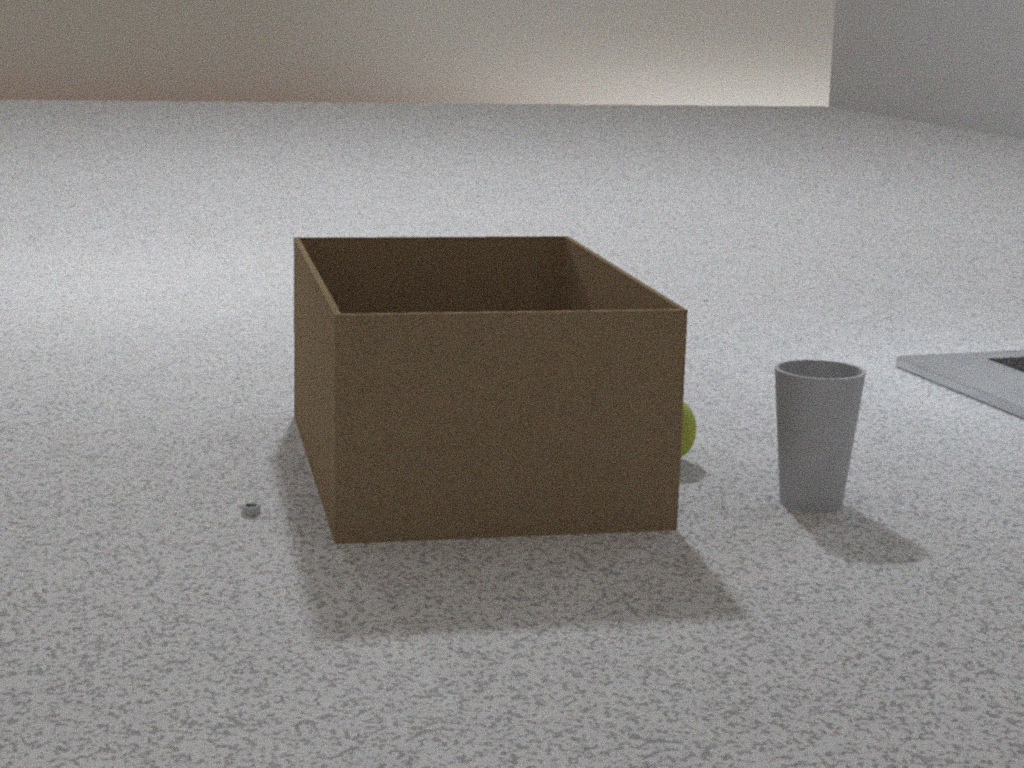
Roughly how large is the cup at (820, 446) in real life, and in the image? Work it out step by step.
Actual size ≈ 12.5 cm
Edges: (820, 360), (820, 512)
Apparent size = 512 − 360 = 152 px
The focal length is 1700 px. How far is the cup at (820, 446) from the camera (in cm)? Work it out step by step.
Depth = focal length × actual size ÷ apparent size = 1700 × 12.5 ÷ 152 = 139.8 cm
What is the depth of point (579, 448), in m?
1.26
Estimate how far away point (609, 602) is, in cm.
113.4
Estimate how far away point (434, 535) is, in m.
1.25
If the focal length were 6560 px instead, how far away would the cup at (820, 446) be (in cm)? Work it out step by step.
Depth = focal length × actual size ÷ apparent size = 6560 × 12.5 ÷ 152 = 539.5 cm
